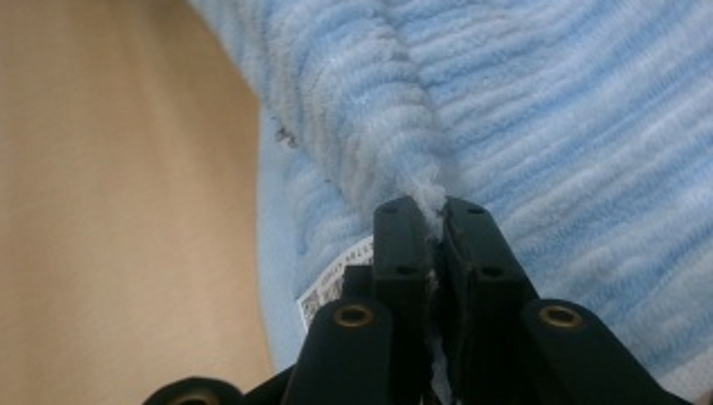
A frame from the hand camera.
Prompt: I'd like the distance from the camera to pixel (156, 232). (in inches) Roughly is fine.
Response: 7 in

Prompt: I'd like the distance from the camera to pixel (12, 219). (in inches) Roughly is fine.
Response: 7 in

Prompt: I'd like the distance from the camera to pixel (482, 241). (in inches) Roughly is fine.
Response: 3 in

